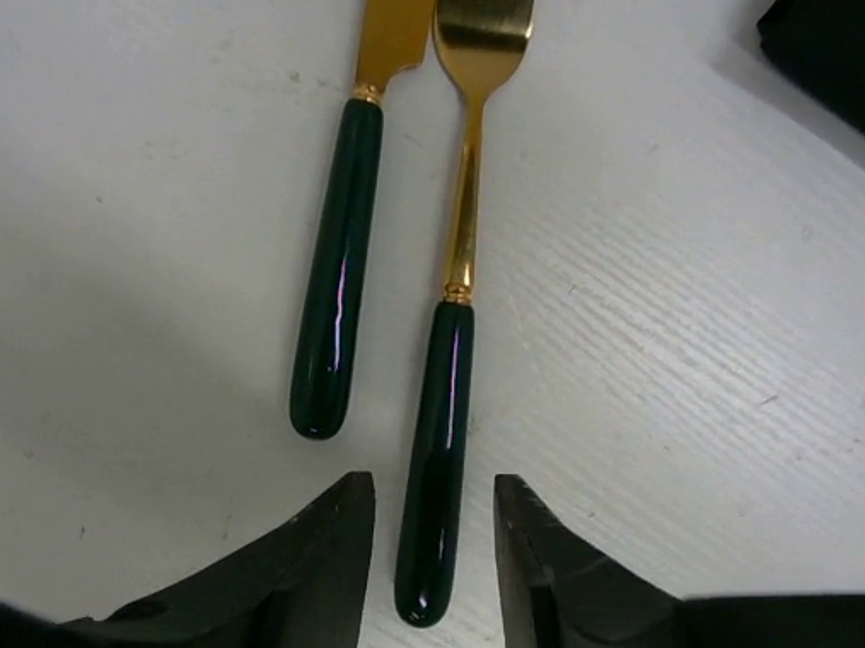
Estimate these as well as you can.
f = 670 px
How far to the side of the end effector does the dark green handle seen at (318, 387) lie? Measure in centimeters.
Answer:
3.0 cm left.
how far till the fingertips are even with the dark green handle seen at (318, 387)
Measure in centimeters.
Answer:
2.5 cm.
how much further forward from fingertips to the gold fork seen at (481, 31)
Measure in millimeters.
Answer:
91 mm.
